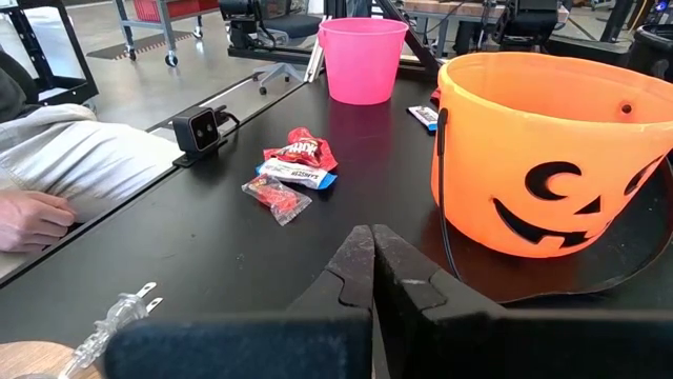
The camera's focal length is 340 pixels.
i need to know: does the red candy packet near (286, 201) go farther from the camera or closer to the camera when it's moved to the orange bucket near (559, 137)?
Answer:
closer
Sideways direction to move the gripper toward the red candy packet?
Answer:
left
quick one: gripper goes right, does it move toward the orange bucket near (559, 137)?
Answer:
Yes
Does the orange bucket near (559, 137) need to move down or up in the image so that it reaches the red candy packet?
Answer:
down
